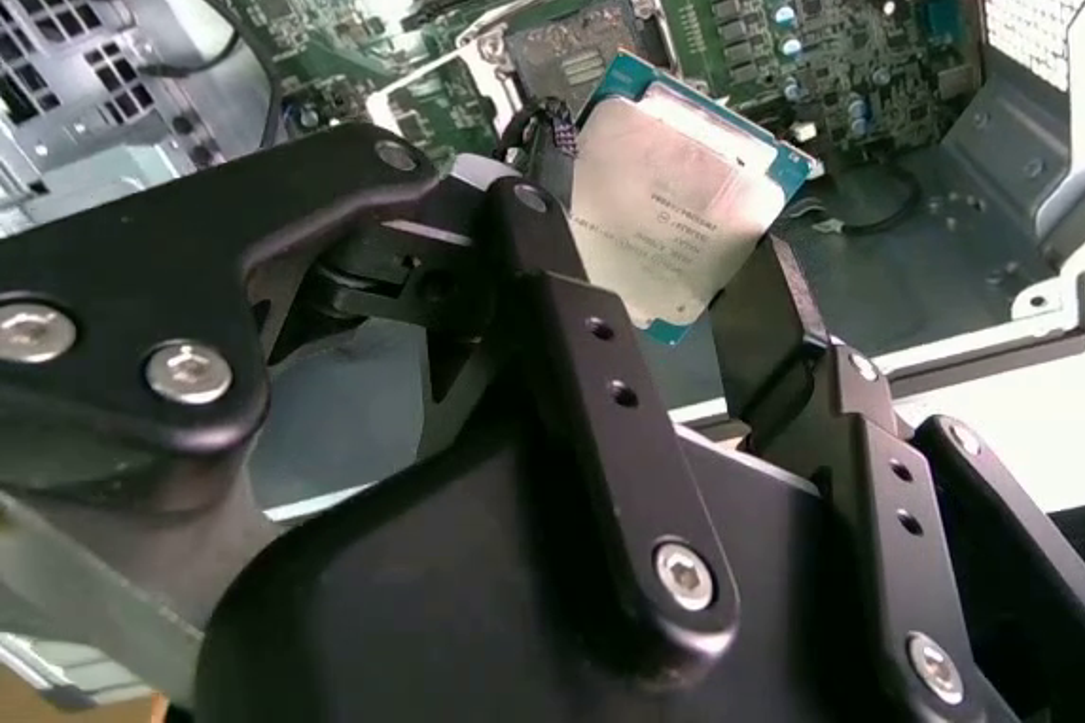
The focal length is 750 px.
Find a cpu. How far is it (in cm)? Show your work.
Location: (680, 203)
Endpoints: (578, 117), (744, 258)
Size in the image = √((744 - 578)² + (258 - 117)²) = 218 px
Actual size ≈ 4.6 cm
Depth = focal length · actual size / size in the image = 750 · 4.6 / 218 = 15.8 cm
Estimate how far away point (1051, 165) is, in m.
0.242
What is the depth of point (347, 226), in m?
0.096
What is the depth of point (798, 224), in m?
0.357
